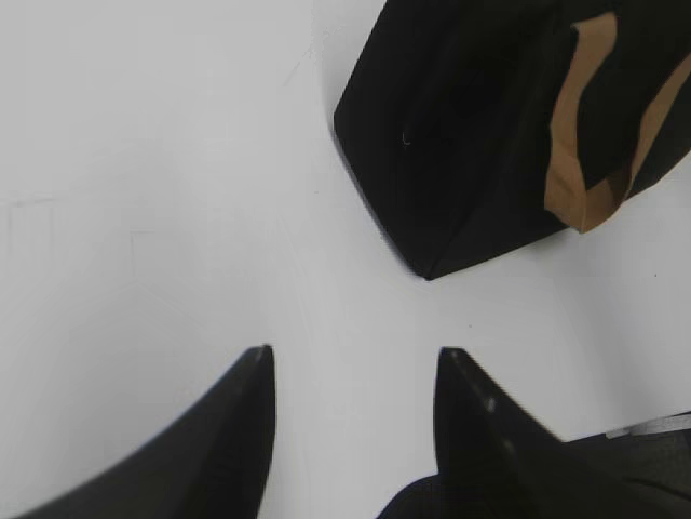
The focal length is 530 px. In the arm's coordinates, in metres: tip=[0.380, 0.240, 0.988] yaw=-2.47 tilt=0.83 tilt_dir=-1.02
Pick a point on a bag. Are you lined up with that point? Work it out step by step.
Bag: pixel (500, 123)
Going straight down, the gripper lands at: (302, 463)
Gap right in the picture ≈ 0.077 m
Gap up in the picture ≈ 0.138 m
Picture right, in the arm's axes = (cos(yaw), sin(yaw)) = (cos(-2.47), sin(-2.47)) = (-0.783, -0.622)
Picture up, in the arm's axes = (-sin(yaw), cos(yaw)) = (0.622, -0.783)
Move = gap right × picture right + gap up × picture up = 0.077 × (-0.783, -0.622) + 0.138 × (0.622, -0.783) = (0.026, -0.156) m
New position = tip + move = (0.380, 0.240) + (0.026, -0.156) = (0.406, 0.084) m
Length of the move = √(0.026² + (-0.156)²) = 0.158 m
Lined up (within 0.02 m)? 0.158 ≥ 0.02, so no
